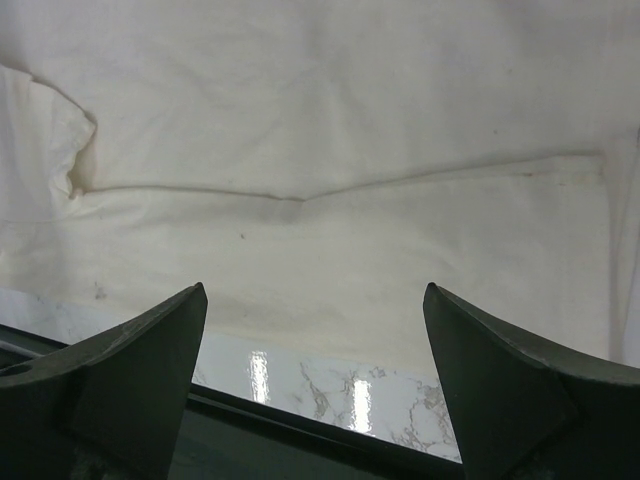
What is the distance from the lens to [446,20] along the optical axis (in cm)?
20.6

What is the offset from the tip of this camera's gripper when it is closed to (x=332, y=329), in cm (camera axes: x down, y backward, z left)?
(4.5, -14.4, -1.3)

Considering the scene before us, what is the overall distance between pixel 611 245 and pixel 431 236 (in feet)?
0.303

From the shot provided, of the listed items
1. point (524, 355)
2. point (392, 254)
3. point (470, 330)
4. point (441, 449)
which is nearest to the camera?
point (524, 355)

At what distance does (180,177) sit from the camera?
315 millimetres

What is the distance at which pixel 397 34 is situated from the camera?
0.218m

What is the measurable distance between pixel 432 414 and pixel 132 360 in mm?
242

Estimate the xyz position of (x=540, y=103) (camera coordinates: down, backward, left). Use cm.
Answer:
(-7.0, -19.8, -11.4)

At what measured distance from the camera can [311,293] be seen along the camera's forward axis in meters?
0.292

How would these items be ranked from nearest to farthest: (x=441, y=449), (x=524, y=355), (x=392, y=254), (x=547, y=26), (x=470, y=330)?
(x=524, y=355) < (x=470, y=330) < (x=547, y=26) < (x=392, y=254) < (x=441, y=449)

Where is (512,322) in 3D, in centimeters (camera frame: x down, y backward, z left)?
(4.9, -23.4, -11.7)

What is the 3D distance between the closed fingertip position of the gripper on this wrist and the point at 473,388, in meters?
0.066

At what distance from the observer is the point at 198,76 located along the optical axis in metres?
0.282

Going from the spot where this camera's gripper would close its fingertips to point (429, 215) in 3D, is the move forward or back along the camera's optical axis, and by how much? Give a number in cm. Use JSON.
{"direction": "forward", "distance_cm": 8.9}

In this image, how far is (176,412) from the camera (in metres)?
0.119

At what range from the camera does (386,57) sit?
22.4cm

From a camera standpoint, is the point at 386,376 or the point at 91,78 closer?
the point at 386,376

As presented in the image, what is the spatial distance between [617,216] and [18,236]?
559 mm

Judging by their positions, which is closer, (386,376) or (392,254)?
(392,254)

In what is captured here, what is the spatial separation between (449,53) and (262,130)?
12.8cm

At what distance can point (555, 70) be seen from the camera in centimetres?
19.2

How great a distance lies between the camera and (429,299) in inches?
5.66

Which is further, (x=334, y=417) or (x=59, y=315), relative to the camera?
(x=59, y=315)

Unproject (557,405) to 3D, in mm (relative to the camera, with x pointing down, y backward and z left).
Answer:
(28, -67, -41)

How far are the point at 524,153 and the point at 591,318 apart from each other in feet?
0.326

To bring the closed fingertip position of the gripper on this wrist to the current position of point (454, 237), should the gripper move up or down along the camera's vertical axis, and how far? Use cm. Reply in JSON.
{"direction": "up", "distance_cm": 2.3}

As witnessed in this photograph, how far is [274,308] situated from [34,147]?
301 mm
